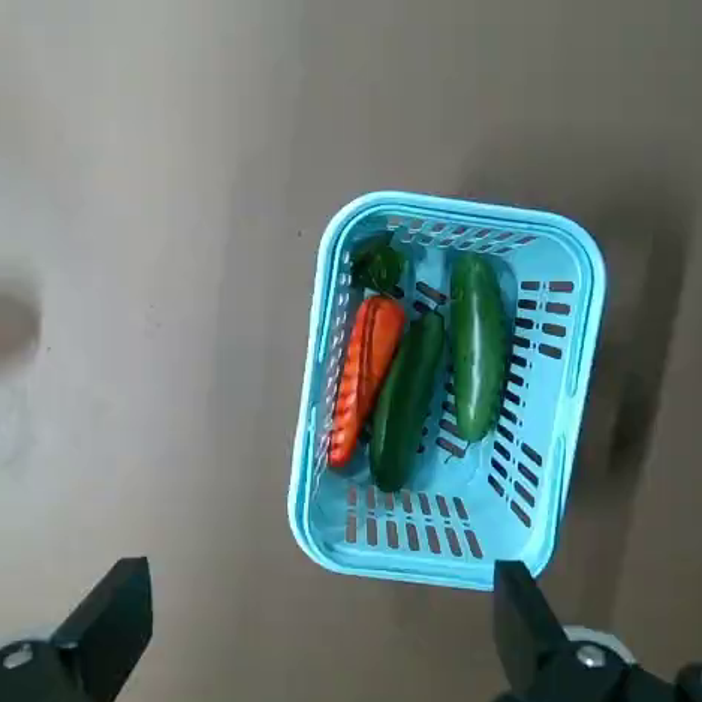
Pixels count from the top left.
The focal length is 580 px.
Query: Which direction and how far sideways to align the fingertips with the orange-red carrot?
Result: 10 millimeters to the right to line up with the orange-red carrot.
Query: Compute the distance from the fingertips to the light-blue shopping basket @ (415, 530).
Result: roughly 346 millimeters
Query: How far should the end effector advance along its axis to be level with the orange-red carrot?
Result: Something like 367 millimeters.
